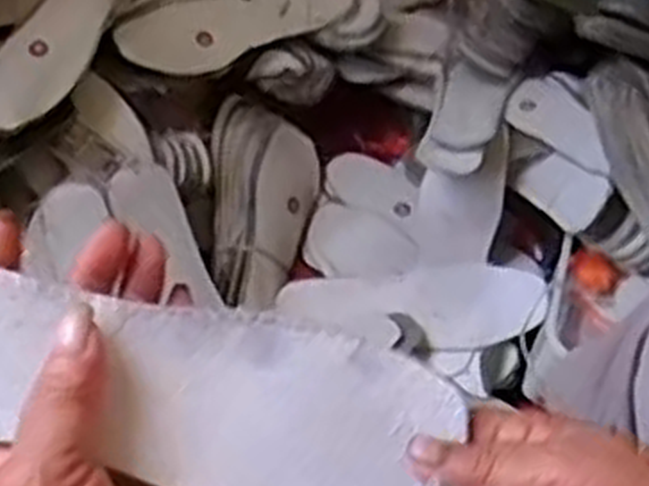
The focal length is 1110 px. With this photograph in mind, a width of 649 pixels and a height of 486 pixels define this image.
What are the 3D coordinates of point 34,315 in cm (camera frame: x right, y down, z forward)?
(-9.6, 2.4, 37.0)

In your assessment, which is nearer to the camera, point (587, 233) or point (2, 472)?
point (2, 472)

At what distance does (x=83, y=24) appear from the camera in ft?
3.02

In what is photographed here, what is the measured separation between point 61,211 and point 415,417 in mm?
530

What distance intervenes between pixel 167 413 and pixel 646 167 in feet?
1.89

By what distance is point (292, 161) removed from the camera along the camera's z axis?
40.26 inches

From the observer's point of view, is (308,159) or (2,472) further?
(308,159)

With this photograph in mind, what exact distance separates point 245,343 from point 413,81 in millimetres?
693

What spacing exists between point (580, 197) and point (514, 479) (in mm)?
523

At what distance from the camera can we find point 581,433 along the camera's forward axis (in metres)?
0.40

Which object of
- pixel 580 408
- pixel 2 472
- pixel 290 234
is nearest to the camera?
pixel 2 472

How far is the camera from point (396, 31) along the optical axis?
107.5cm

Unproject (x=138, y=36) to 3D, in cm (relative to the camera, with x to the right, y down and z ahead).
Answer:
(-16.1, -17.9, 97.4)

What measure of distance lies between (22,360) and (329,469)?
11.4 cm

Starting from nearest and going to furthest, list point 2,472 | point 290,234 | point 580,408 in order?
point 2,472 < point 580,408 < point 290,234

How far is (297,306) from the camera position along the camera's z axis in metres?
0.95

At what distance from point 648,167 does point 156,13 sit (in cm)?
45.1

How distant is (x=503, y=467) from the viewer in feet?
1.28

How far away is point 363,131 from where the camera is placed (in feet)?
3.66

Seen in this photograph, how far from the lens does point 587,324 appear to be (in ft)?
2.92

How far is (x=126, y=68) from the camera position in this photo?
3.132 feet

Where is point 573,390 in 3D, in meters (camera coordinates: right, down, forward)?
(0.166, 0.098, 0.739)

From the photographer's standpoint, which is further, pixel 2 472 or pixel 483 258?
pixel 483 258
